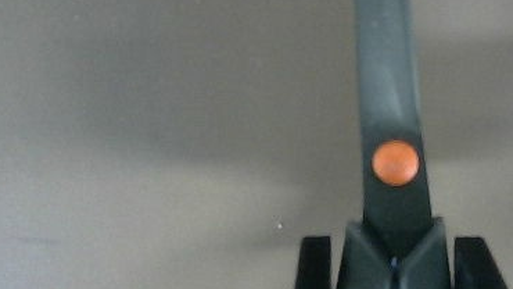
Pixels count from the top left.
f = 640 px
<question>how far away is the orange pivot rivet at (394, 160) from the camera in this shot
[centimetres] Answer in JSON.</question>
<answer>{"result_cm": 14.1}</answer>
